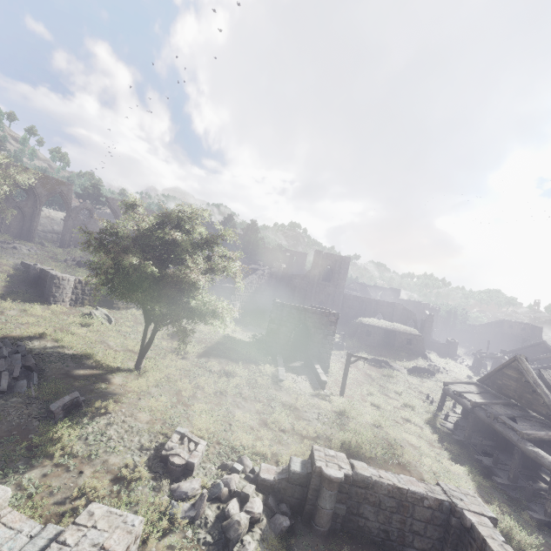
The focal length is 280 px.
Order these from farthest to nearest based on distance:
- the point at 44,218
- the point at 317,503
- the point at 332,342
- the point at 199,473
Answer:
the point at 44,218 > the point at 332,342 > the point at 199,473 > the point at 317,503

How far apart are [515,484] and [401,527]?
1014cm

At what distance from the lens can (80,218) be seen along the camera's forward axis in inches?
1715

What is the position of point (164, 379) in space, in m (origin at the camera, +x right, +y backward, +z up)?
(-6.37, -15.99, -6.05)

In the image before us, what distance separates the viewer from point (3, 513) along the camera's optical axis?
601cm

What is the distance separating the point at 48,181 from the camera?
39.3m

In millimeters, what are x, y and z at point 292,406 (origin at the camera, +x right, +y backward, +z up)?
(981, -16490, -7780)

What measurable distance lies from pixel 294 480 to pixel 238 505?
83.2 inches

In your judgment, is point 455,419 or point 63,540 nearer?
point 63,540

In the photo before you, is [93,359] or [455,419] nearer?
[93,359]

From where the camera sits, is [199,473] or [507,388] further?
[507,388]

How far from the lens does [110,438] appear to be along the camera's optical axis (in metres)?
10.4

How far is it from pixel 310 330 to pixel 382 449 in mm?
11658

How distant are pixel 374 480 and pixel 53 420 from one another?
1185 centimetres

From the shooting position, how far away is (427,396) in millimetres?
25991

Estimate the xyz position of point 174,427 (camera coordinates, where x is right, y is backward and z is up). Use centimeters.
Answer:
(-436, -1199, -661)

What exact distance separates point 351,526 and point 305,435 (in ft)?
16.0

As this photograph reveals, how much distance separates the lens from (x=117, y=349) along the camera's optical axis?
1787cm

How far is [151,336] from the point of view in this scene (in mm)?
15595

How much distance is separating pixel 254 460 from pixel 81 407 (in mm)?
7480

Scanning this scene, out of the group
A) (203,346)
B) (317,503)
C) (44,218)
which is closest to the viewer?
(317,503)

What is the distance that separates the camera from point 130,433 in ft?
35.9

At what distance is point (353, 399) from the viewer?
21.5m
